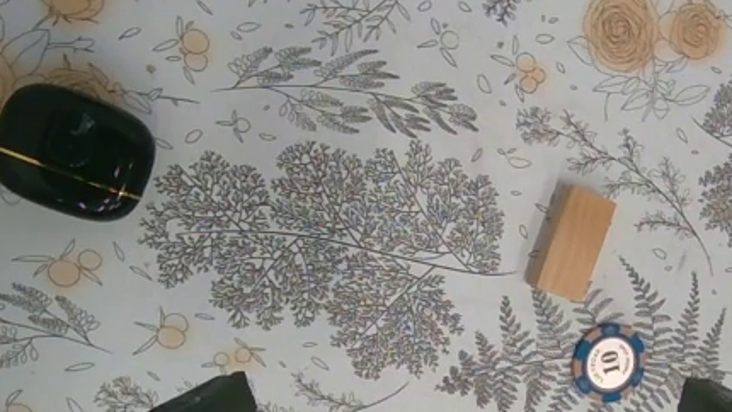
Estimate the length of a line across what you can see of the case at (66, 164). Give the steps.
Real size ~ 4.4 cm
Edges: (49, 209), (93, 98)
Apparent size = sqrt((93 - 49)**2 + (209 - 98)**2) = 119 px
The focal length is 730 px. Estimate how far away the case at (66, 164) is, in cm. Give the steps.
Distance = focal length * real size / apparent size = 730 * 4.4 / 119 = 27.0 cm
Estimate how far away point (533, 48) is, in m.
0.335
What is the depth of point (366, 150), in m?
0.319
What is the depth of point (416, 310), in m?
0.336
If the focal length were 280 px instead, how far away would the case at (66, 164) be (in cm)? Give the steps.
Distance = focal length * real size / apparent size = 280 * 4.4 / 119 = 10.4 cm
